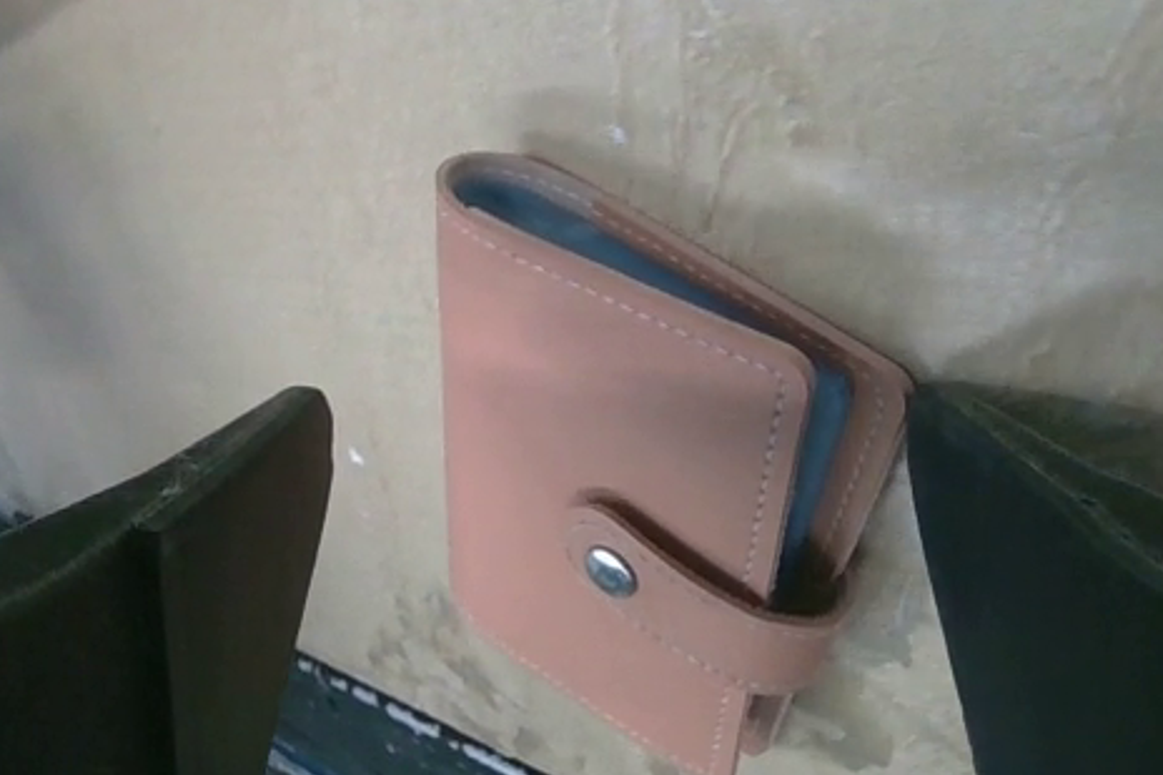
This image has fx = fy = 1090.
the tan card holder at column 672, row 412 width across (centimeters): 7.6
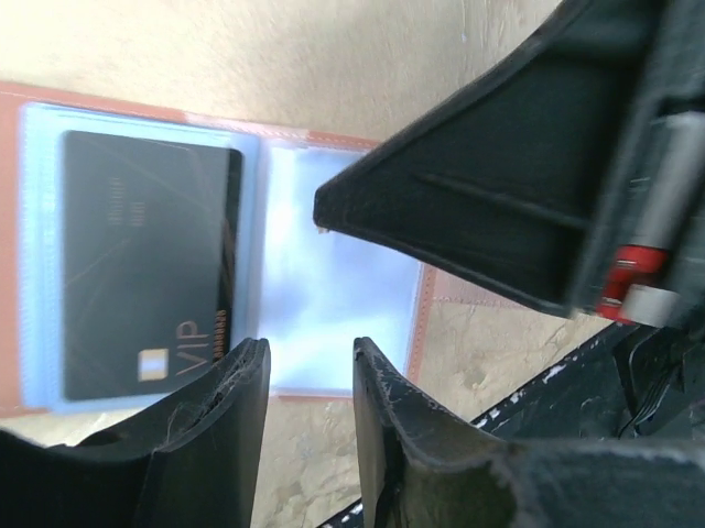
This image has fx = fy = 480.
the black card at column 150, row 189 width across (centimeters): 5.5
